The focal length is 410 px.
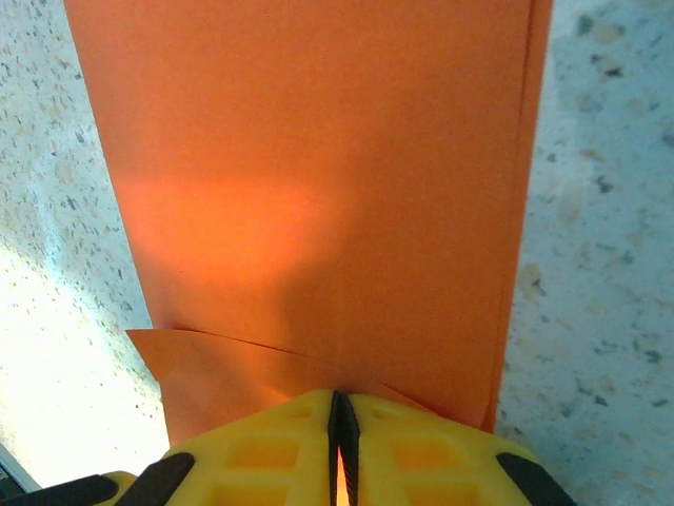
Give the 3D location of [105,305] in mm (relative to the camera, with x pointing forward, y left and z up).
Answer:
(145, 82, -17)

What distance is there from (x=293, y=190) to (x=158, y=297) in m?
0.066

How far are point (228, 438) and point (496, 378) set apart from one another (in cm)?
4.6

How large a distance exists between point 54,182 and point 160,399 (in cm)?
8.2

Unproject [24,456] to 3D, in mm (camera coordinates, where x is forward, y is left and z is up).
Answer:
(312, 240, -153)

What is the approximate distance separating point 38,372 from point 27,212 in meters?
0.109

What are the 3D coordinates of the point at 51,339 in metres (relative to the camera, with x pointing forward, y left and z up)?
(0.191, 0.134, -0.039)

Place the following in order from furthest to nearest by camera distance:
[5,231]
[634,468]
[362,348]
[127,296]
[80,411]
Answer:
[80,411]
[5,231]
[127,296]
[362,348]
[634,468]

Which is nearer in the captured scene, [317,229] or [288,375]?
[317,229]

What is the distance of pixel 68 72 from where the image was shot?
111 millimetres

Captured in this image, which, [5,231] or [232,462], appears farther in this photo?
[5,231]

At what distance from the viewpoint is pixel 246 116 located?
7.9cm

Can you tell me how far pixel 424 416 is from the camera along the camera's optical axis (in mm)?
74

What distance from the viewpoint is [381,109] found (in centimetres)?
6.4

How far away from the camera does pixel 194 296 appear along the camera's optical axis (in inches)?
4.33

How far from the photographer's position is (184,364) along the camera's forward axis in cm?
12.4

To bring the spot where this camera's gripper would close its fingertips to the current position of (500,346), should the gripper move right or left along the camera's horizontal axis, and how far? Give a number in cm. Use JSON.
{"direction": "right", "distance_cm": 2.5}

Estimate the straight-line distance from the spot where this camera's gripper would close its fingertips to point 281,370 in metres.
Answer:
0.018

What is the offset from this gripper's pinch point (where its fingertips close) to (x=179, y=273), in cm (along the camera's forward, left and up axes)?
(1.7, 4.4, 3.0)

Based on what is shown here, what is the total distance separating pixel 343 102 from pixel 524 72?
27mm

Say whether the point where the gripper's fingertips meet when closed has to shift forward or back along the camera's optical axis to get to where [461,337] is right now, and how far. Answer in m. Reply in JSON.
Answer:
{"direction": "back", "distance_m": 0.023}

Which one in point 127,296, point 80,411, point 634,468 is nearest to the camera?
point 634,468

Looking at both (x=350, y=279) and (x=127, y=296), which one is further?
(x=127, y=296)

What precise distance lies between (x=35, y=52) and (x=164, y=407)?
0.116 metres

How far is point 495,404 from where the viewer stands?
0.071 metres

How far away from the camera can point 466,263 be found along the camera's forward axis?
0.214 feet

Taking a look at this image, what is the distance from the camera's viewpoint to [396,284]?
0.074 metres
